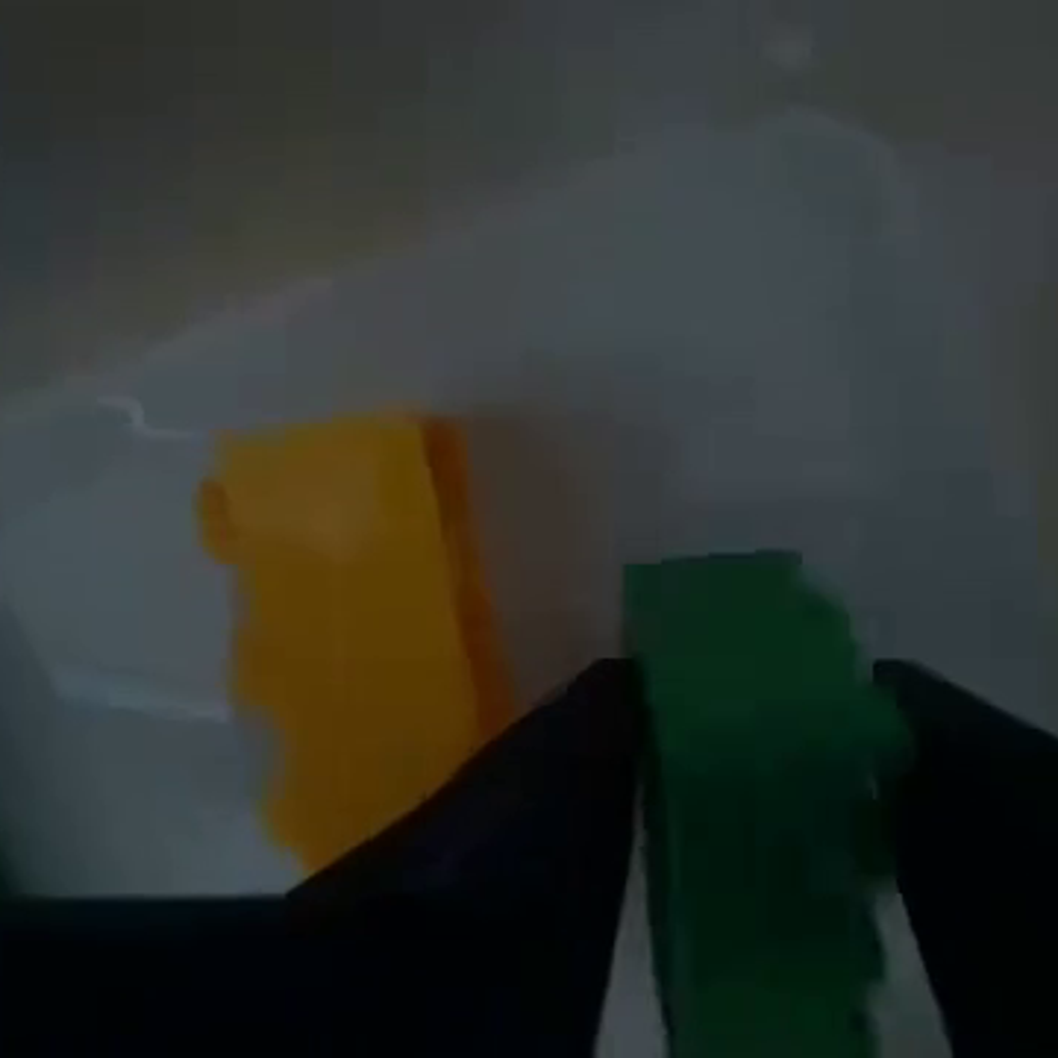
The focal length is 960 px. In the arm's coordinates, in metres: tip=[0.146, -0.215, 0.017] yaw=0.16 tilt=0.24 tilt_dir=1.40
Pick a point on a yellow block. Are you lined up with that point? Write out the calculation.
Yellow block: pixel (345, 624)
Going straight down, the gripper lands at: (763, 696)
Offset right in the picture ≈ -0.045 m
Offset up in the picture ≈ 0.010 m
Picture right, in the arm's axes = (cos(yaw), sin(yaw)) = (cos(0.16), sin(0.16)) = (0.987, 0.159)
Picture up, in the arm's axes = (-sin(yaw), cos(yaw)) = (-0.159, 0.987)
Move = offset right × picture right + offset up × picture up = -0.045 × (0.987, 0.159) + 0.010 × (-0.159, 0.987) = (-0.046, 0.003) m
Goal = tip + move = (0.146, -0.215) + (-0.046, 0.003) = (0.100, -0.212) m
Length of the move = √((-0.046)² + 0.003²) = 0.046 m
Lined up (within 0.02 m)? 0.046 ≥ 0.02, so no
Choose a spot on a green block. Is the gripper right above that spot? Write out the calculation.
Green block: pixel (750, 777)
Going straight down, the gripper lands at: (763, 696)
Offset right in the picture ≈ -0.005 m
Offset up in the picture ≈ 0.000 m
Picture right, in the arm's axes = (cos(yaw), sin(yaw)) = (cos(0.16), sin(0.16)) = (0.987, 0.159)
Picture up, in the arm's axes = (-sin(yaw), cos(yaw)) = (-0.159, 0.987)
Move = offset right × picture right + offset up × picture up = -0.005 × (0.987, 0.159) + 0.000 × (-0.159, 0.987) = (-0.005, -0.001) m
Goal = tip + move = (0.146, -0.215) + (-0.005, -0.001) = (0.141, -0.216) m
Length of the move = √((-0.005)² + (-0.001)²) = 0.005 m
Lined up (within 0.02 m)? 0.005 < 0.02, so yes
